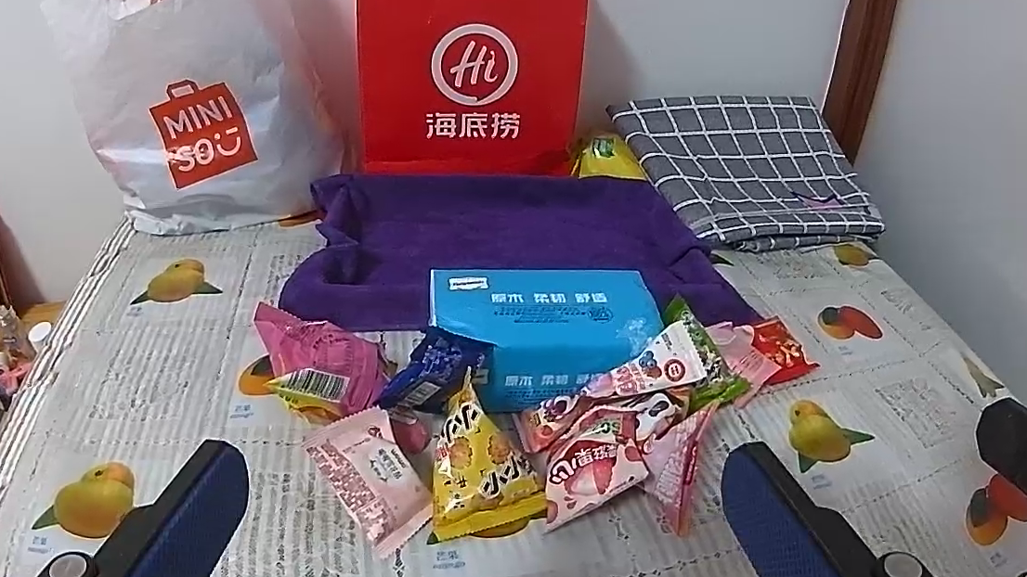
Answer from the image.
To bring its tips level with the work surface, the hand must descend 0.178 meters.
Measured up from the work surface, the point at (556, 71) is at 0.151 meters.
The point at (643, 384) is 0.047 meters above the work surface.
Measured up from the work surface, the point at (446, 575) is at 0.000 meters.
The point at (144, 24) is 0.226 meters above the work surface.
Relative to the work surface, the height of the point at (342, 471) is 0.031 meters.
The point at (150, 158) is 0.090 meters above the work surface.
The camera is 0.280 meters above the work surface.
